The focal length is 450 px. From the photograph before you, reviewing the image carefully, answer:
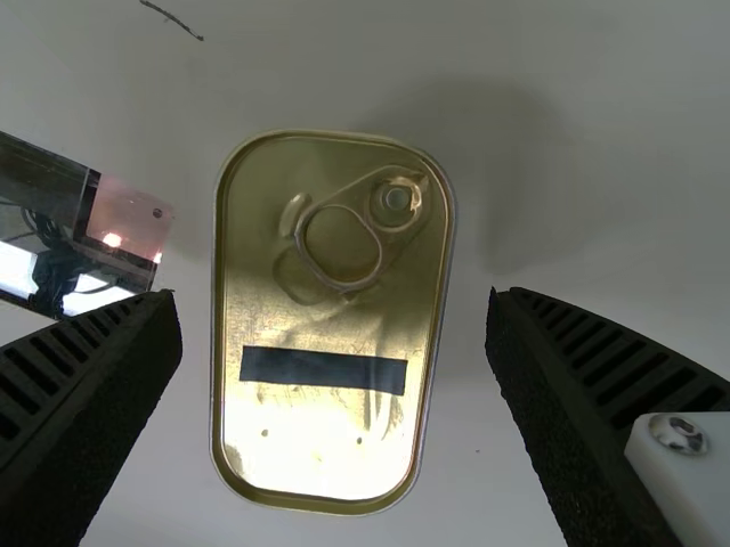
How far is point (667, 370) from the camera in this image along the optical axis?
0.08 meters

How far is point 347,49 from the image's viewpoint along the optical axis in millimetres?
141

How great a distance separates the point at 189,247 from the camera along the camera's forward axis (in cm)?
15.9

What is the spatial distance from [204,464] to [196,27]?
16.2 cm

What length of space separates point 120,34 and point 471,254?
0.14 metres

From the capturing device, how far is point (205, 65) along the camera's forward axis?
144 mm

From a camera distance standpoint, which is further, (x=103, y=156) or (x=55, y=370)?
(x=103, y=156)

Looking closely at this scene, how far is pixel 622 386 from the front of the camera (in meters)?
0.08

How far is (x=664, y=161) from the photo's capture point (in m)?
0.15

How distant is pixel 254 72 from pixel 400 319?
95 mm

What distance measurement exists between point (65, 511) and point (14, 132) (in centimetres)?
14.1

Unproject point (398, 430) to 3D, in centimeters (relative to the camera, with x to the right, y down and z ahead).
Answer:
(0.9, 4.2, 11.8)

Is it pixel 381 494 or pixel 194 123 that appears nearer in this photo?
pixel 381 494

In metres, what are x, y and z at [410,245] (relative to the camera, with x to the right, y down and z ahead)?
(0.010, -0.007, 0.107)

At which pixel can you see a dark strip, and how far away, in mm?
[322,369], 115 mm

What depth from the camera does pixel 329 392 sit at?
0.381 ft

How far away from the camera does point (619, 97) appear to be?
142mm

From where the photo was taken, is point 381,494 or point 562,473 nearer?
point 562,473
